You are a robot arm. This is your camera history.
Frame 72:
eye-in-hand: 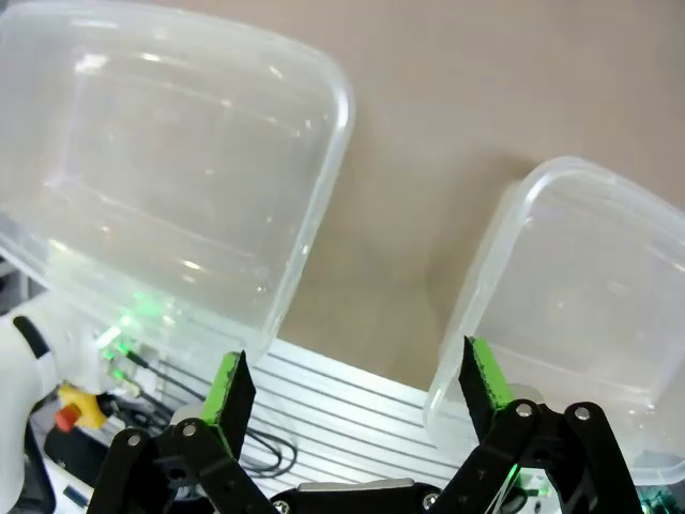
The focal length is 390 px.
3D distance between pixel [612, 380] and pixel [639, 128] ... 9.4 inches.
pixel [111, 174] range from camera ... 12.3 inches.
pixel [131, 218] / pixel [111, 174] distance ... 1.9 inches.
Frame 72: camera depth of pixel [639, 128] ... 9.6 inches.
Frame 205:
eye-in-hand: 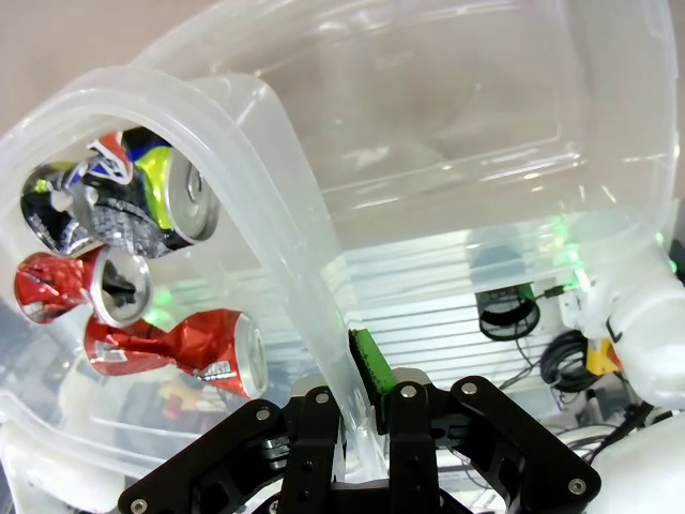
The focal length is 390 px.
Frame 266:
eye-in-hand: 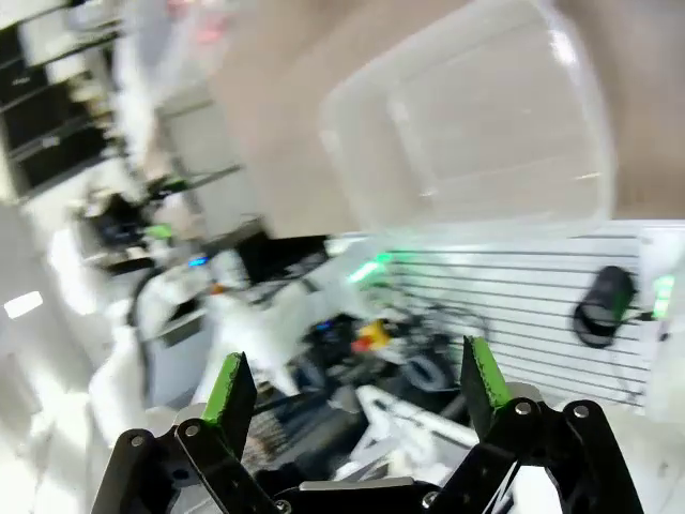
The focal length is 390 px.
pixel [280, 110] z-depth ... 28.5 inches.
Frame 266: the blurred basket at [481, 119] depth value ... 16.0 inches.
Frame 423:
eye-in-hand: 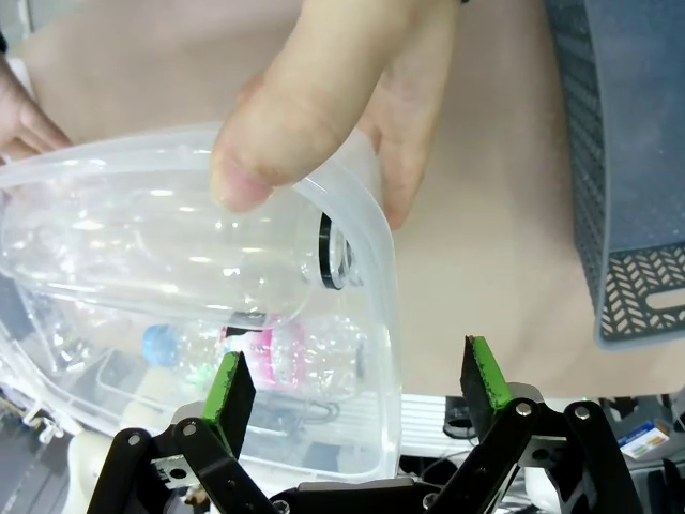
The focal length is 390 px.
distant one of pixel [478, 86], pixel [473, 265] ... Pixel [473, 265].
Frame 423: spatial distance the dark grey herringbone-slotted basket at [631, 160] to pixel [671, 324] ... 6.1 inches.
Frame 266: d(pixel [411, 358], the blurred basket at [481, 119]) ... 27.6 inches.
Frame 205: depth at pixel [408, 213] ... 12.9 inches.
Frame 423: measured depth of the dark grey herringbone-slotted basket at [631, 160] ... 11.0 inches.
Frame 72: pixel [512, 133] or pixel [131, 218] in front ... Pixel [512, 133].
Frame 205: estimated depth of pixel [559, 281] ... 18.3 inches.
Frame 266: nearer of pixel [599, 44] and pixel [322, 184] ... Pixel [599, 44].
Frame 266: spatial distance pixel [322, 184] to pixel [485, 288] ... 14.8 inches.
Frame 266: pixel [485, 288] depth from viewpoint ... 28.5 inches.
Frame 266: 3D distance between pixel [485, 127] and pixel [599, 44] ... 6.8 inches.
